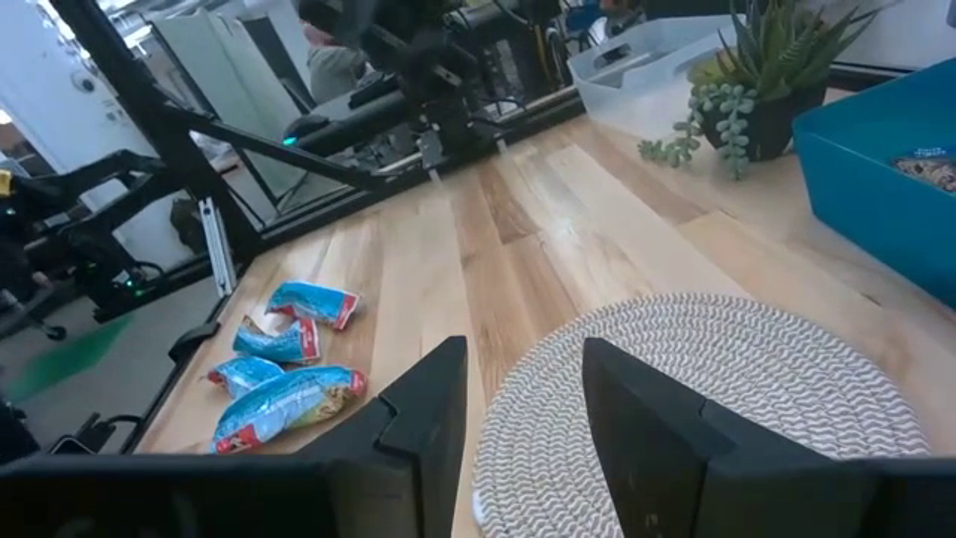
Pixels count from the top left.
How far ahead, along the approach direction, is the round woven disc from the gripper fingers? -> 122 millimetres
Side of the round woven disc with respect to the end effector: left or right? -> right
